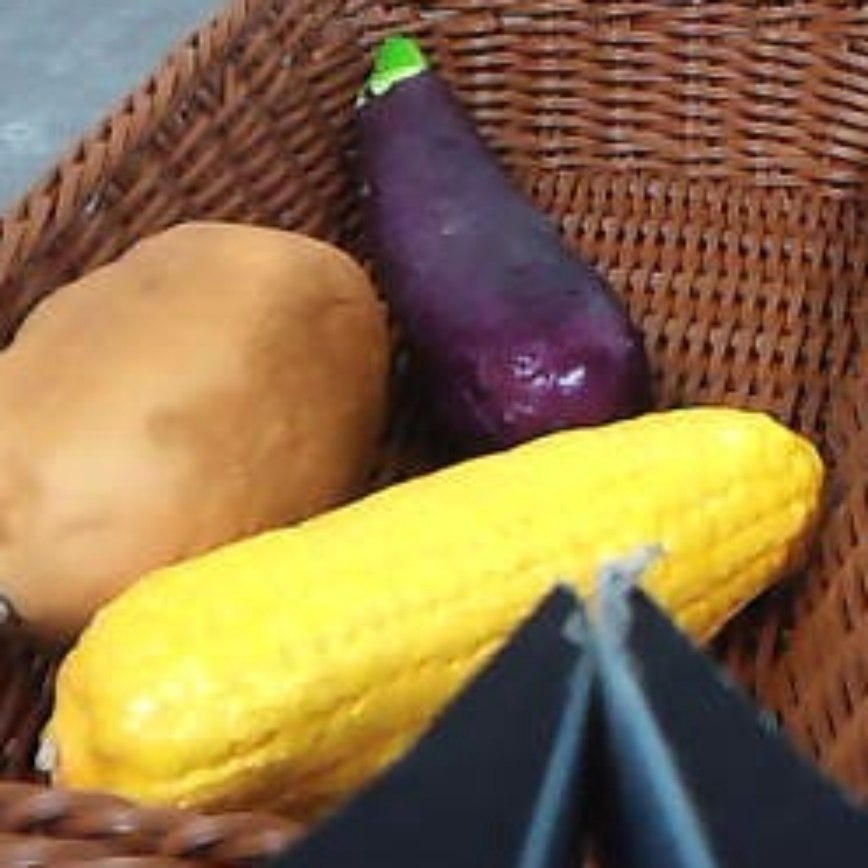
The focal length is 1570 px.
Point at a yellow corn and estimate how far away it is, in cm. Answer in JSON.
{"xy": [264, 670], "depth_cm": 21.6}
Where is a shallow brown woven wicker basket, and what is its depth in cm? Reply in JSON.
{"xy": [785, 141], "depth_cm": 40.5}
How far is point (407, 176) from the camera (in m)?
0.340
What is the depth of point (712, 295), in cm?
36.5
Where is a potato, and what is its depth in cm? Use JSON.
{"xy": [187, 404], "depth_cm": 24.6}
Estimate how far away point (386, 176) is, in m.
0.344
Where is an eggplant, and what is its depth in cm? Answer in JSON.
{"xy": [523, 337], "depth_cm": 28.2}
